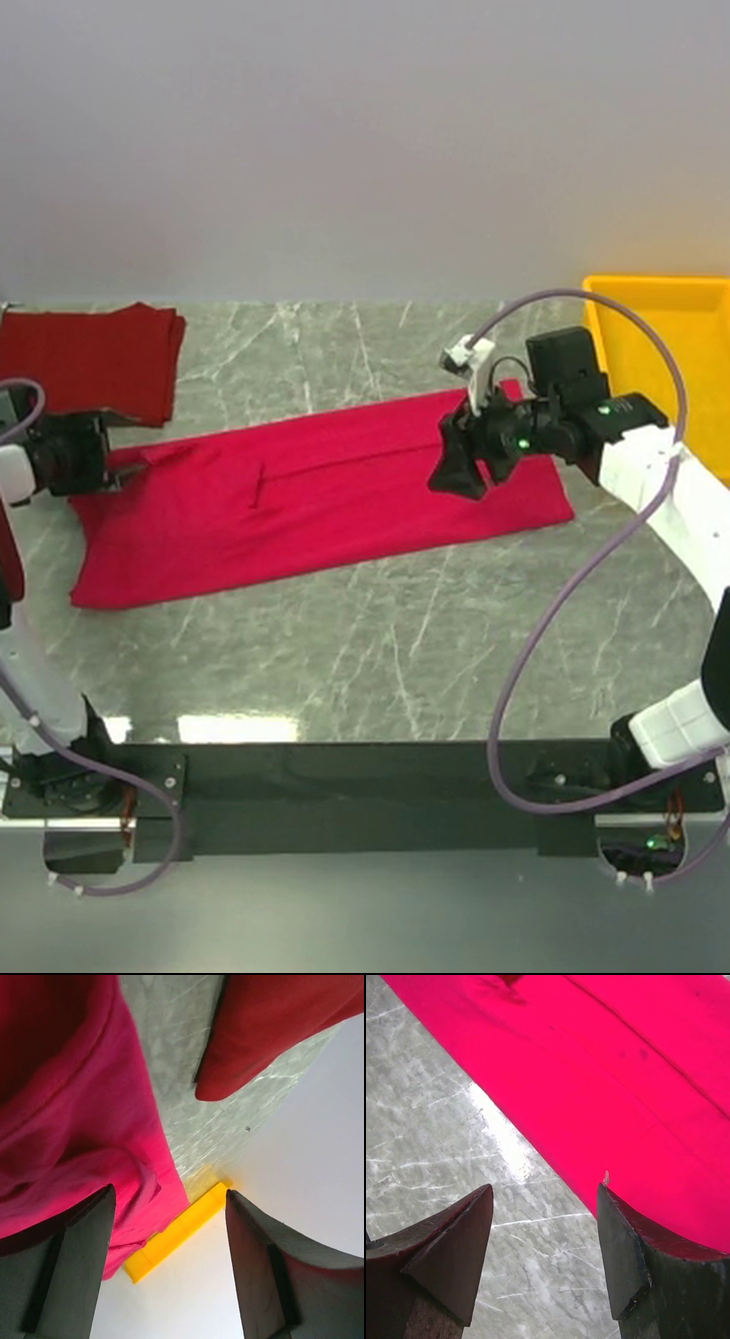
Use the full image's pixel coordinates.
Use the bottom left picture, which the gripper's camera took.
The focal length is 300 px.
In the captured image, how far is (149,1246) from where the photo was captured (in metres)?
0.764

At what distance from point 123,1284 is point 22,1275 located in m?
0.961

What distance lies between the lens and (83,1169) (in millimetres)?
139

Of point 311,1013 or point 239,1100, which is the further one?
point 239,1100

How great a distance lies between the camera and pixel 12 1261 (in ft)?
0.200

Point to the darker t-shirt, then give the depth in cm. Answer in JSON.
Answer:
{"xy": [281, 1028], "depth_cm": 13.8}

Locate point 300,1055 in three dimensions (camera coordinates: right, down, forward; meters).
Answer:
(0.129, -0.111, 0.324)

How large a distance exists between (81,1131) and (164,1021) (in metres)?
0.054

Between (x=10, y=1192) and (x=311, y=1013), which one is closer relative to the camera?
(x=10, y=1192)

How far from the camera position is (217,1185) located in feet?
2.808

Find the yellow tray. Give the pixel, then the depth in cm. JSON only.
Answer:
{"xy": [175, 1232], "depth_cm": 78.5}

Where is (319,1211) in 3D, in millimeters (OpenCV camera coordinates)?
(279, 110, 599)

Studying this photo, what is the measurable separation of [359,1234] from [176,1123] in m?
0.489

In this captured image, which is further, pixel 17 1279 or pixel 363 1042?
pixel 363 1042

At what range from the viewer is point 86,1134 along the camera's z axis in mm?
119

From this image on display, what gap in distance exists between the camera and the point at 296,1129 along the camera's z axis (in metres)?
0.521

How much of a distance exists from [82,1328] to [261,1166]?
62.3 centimetres

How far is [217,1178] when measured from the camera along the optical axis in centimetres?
77.2

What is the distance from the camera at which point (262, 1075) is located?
28.1 centimetres
